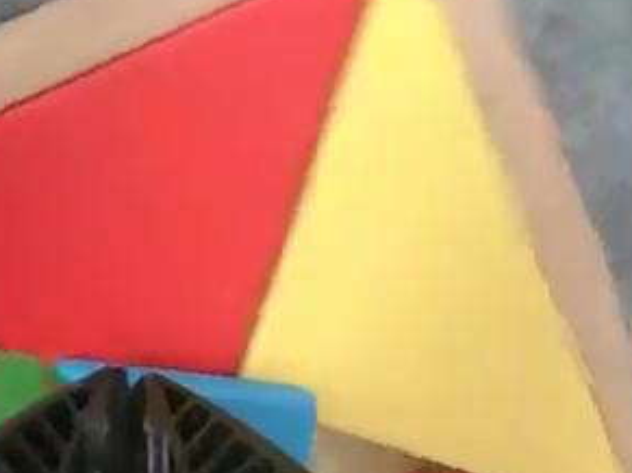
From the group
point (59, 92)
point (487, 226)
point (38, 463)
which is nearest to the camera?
point (38, 463)

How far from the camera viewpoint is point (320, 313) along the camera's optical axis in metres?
0.141

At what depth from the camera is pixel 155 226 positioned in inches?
5.15

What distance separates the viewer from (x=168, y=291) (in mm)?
133

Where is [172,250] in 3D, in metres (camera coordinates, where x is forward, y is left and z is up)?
(0.132, 0.019, -0.002)

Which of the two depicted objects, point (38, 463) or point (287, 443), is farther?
point (287, 443)

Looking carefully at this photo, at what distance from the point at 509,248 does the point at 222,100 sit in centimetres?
4.8

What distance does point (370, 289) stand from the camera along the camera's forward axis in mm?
143

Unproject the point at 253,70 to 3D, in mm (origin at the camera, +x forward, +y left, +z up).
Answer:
(133, 8, 22)

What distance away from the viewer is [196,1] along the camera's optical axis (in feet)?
0.427

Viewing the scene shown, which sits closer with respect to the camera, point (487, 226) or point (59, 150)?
point (59, 150)

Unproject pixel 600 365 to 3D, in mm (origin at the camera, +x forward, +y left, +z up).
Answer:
(159, -43, -20)

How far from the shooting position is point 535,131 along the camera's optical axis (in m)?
0.149

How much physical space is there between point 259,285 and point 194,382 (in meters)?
0.016

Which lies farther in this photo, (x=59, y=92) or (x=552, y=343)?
(x=552, y=343)

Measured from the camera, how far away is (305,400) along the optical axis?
13.6cm

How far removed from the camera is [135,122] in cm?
12.8

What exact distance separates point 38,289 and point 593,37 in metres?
0.092

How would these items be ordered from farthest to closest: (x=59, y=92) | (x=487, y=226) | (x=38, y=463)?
1. (x=487, y=226)
2. (x=59, y=92)
3. (x=38, y=463)

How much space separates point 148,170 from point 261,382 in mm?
34

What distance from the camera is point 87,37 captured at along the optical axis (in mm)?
126
